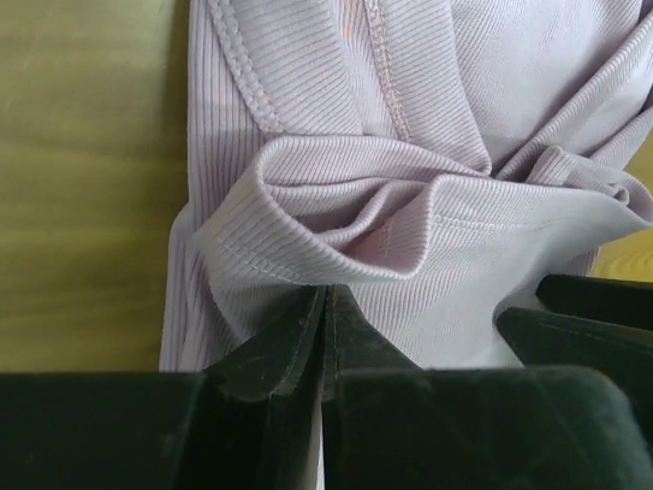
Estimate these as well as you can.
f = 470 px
which of the surface at [17, 246] and the surface at [652, 7] does the camera see from farther away
(1) the surface at [17, 246] (2) the surface at [652, 7]
Answer: 2
What distance separates the surface at [352, 251] from the camera?
(1) 50.6 cm (2) 7.5 cm (3) 14.1 cm (4) 26.7 cm
Answer: 3
How much farther away does the surface at [468, 332] sit than the surface at [13, 12]?
(1) 5.3 cm (2) 22.2 cm (3) 10.8 cm
Answer: 3
What's the depth of the surface at [75, 359] in this frame?
(1) 23.2 cm (2) 12.4 cm (3) 43.4 cm
Answer: 2
At what distance from the camera does the surface at [498, 86] appear?
(1) 15.6 cm (2) 5.1 cm (3) 27.5 cm (4) 8.9 cm
Answer: 1
Please determine how far apart the surface at [352, 251] and the surface at [652, 7] are.
(1) 15.4 cm (2) 32.9 cm (3) 7.2 cm
Answer: 1
how far is it the surface at [75, 359] to the surface at [498, 86]
(1) 27.2 cm (2) 15.3 cm (3) 86.5 cm (4) 48.5 cm
Answer: 2
